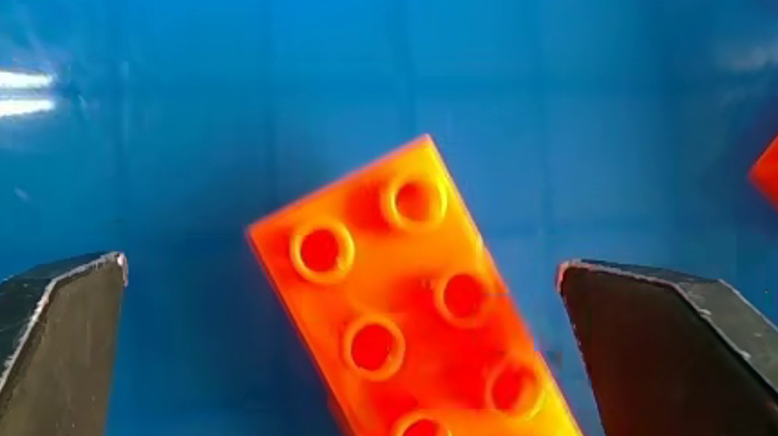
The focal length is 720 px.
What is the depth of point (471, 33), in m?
0.140
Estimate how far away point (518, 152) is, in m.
0.140
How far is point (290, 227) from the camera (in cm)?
11.0
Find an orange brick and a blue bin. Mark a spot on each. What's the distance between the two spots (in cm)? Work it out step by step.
Orange brick: at (380, 268), depth ≈ 11.0 cm
Blue bin: at (243, 11), depth ≈ 13.3 cm
Offset across the image ≈ 5.3 cm
Depth offset = 13.3 − 11.0 = 2.3 cm
Distance = √(offset across the image² + depth offset²) = √(5.3² + 2.3²) = 5.8 cm
